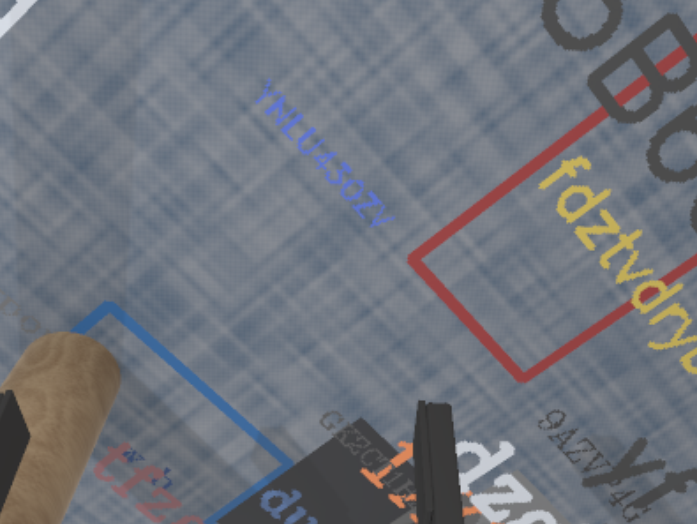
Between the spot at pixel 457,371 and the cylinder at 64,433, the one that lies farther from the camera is the spot at pixel 457,371.
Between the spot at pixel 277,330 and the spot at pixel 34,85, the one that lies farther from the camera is the spot at pixel 277,330.
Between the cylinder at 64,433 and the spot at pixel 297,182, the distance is 71 millimeters.
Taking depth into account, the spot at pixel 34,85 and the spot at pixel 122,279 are 47 millimeters apart.
